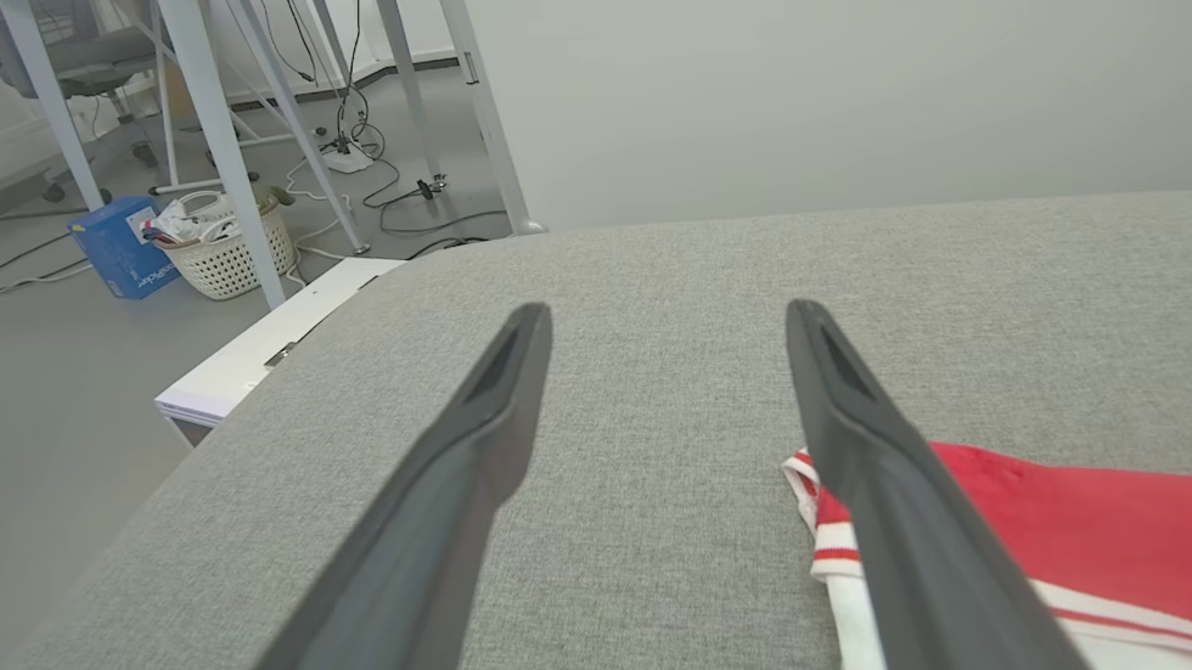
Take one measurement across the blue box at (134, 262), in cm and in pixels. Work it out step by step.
Physical span ≈ 21.9 cm
Edges: (107, 206), (149, 294)
Apparent span = √((149 - 107)² + (294 - 206)²) = 98 px
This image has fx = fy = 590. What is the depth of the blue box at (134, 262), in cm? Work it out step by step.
Distance from the camera = focal length · physical span / apparent span = 590 · 21.9 / 98 = 131.8 cm
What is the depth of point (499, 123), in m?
0.693
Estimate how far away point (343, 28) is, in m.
2.730
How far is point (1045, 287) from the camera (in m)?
0.298
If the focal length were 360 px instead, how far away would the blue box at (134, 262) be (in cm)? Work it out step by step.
Distance from the camera = focal length · physical span / apparent span = 360 · 21.9 / 98 = 80.4 cm
